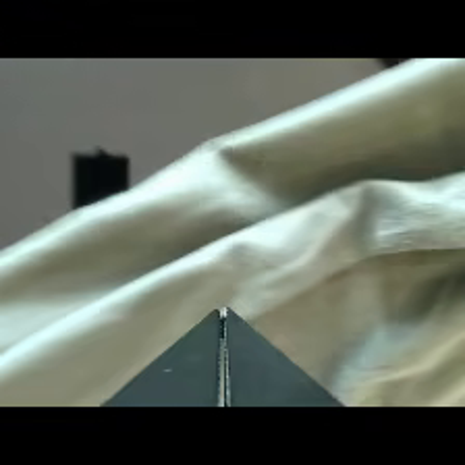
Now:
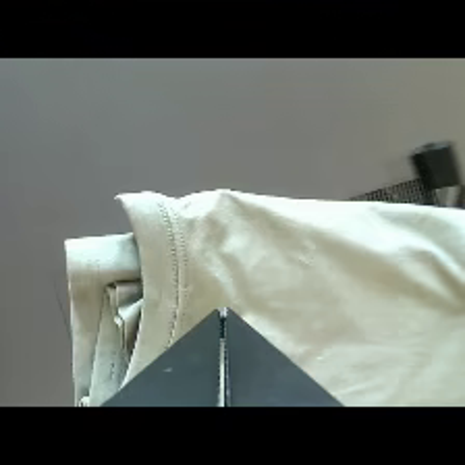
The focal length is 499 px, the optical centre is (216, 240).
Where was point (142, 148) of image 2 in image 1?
out of view
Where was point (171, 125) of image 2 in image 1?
out of view
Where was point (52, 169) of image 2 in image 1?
out of view
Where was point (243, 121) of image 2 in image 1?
out of view
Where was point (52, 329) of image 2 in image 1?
out of view
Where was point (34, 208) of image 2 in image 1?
out of view
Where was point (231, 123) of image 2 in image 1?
out of view
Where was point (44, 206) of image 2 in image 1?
out of view
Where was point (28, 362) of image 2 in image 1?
out of view
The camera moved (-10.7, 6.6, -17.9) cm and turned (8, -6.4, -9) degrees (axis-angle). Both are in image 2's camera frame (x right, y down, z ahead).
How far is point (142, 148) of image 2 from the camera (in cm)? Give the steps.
Same point in image 1: out of view, so can't triangulate
Depth ≈ 37.4 cm
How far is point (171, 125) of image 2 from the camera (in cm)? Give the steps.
Same point in image 1: out of view, so can't triangulate
Depth ≈ 37.7 cm
